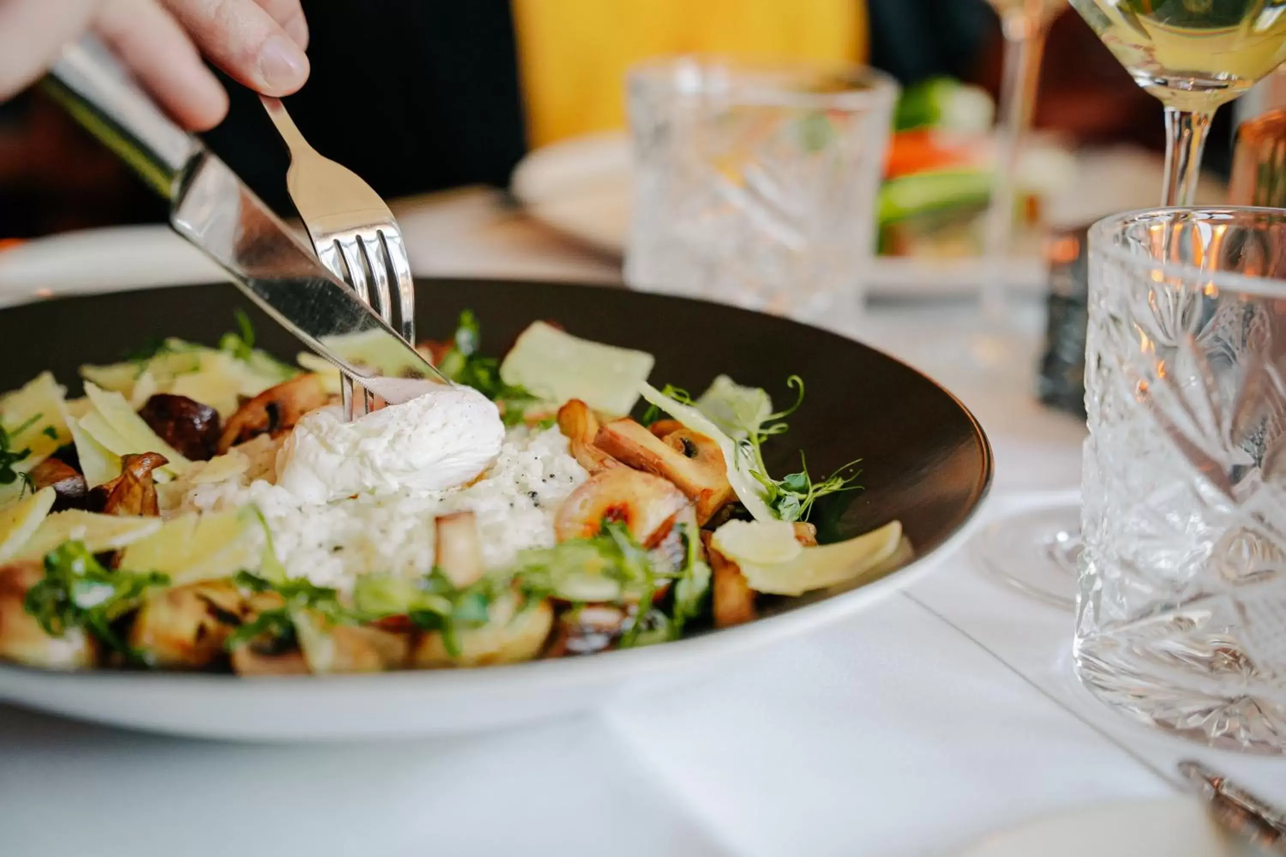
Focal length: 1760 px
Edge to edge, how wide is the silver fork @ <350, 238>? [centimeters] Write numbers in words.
two centimetres

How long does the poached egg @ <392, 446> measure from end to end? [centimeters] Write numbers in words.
five centimetres

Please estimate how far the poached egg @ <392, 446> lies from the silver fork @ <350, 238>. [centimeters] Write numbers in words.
six centimetres

